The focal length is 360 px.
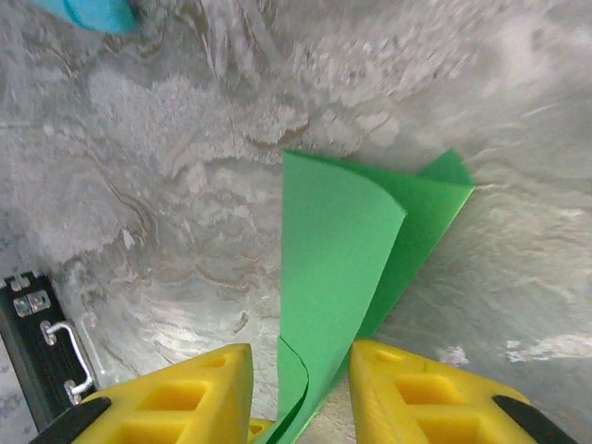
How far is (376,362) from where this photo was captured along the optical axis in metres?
0.078

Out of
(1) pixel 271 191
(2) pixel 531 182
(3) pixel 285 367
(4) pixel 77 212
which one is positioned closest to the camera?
(2) pixel 531 182

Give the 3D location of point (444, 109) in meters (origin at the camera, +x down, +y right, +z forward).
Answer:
(-0.035, 0.046, 0.113)

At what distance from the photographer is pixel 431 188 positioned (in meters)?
0.115

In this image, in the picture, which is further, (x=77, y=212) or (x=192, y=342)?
(x=77, y=212)

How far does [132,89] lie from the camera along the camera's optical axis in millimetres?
240

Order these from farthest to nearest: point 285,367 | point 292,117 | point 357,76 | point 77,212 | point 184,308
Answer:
point 77,212, point 184,308, point 285,367, point 292,117, point 357,76

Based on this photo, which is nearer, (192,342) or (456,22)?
(456,22)

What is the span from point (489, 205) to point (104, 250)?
1.159 feet

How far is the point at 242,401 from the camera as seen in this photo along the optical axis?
3.20 inches

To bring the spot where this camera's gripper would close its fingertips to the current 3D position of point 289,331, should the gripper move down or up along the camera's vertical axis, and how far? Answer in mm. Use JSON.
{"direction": "down", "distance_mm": 20}

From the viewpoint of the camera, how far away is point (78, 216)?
390 mm

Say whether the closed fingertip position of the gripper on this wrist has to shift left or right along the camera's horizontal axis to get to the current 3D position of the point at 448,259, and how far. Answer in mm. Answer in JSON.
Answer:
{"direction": "right", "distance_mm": 51}

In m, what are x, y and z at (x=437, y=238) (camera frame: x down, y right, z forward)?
(0.005, 0.047, 0.122)

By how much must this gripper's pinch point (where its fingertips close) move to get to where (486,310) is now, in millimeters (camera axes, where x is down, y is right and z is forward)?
(-6, 62, 26)

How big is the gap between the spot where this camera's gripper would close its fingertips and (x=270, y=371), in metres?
0.134

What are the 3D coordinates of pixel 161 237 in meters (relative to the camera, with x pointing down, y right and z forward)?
(0.011, -0.100, 0.267)

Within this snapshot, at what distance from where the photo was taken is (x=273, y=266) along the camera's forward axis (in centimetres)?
18.8

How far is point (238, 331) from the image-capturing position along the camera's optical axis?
22.8cm

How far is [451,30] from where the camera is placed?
0.106 metres

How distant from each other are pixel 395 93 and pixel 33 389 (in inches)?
24.58

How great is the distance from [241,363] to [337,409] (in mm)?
125

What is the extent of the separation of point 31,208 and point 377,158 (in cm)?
58.0

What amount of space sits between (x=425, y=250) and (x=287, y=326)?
90 millimetres

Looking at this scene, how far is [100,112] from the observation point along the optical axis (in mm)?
284

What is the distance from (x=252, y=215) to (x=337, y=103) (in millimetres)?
77

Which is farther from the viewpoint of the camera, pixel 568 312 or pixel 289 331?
pixel 289 331
